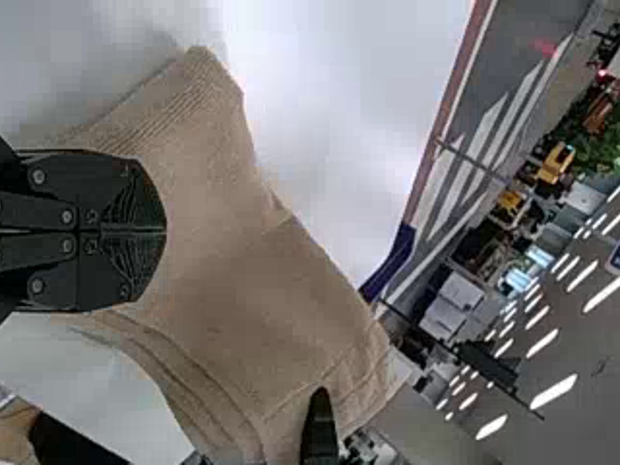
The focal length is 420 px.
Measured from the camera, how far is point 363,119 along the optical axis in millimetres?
452

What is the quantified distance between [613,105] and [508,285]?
13.583ft

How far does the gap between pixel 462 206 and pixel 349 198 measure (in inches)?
237.32

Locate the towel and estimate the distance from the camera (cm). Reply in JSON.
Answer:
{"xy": [233, 281], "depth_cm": 34.1}

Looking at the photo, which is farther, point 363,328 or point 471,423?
point 471,423

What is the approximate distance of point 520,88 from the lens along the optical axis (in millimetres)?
4621

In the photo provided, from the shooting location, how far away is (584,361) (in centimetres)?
550.7

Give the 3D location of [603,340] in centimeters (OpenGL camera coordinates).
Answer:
(382.2, -140.1, -545.0)

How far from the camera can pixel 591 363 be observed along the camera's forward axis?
5.28 m

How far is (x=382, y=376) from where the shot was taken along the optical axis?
1.216ft

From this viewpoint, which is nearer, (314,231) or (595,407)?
(314,231)

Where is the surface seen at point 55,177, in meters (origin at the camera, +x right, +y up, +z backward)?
(-0.077, 0.017, -0.125)

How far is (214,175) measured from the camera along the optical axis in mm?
283

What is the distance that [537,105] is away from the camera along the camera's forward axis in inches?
236.32

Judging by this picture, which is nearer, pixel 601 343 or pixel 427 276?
pixel 601 343

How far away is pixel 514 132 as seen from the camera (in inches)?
233.28

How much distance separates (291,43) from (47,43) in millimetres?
163

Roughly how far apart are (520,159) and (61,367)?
8607 millimetres
